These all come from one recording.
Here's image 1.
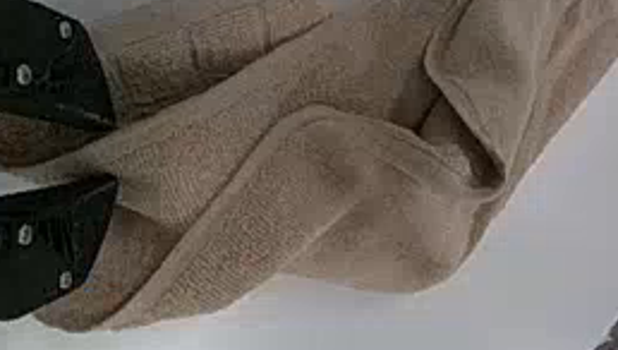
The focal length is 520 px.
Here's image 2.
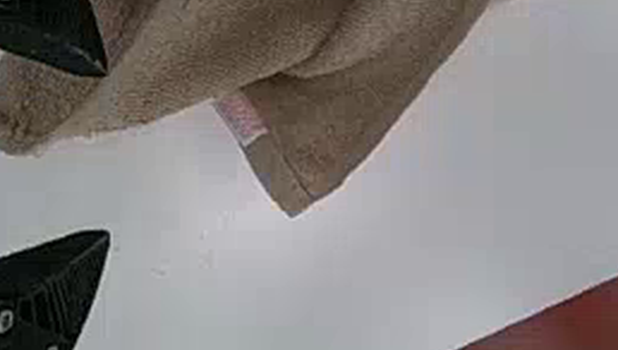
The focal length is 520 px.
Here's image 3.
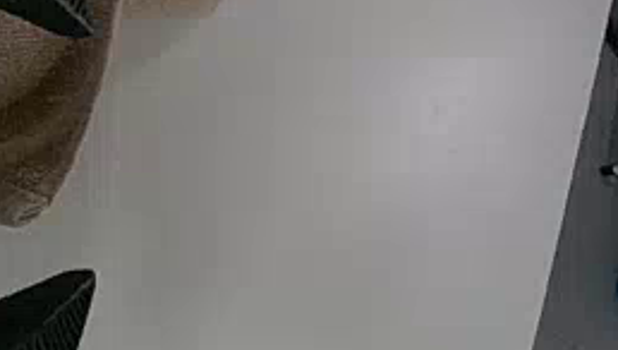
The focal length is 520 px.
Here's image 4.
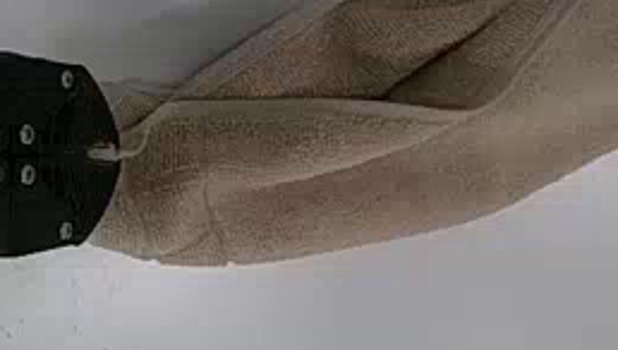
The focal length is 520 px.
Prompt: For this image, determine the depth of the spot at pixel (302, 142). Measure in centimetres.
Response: 23.9

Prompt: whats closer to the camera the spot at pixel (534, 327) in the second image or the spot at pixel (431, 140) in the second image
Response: spot at pixel (431, 140) in the second image

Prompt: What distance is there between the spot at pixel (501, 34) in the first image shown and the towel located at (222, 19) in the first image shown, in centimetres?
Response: 13.5

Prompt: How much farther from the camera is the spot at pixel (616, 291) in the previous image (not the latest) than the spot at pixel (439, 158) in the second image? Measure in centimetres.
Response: 146.8

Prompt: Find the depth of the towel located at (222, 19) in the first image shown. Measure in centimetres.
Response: 21.4

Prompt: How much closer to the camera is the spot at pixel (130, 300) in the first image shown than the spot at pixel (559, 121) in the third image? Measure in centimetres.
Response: 23.1

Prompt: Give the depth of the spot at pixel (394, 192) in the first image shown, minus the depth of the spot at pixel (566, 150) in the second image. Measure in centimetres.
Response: -9.8

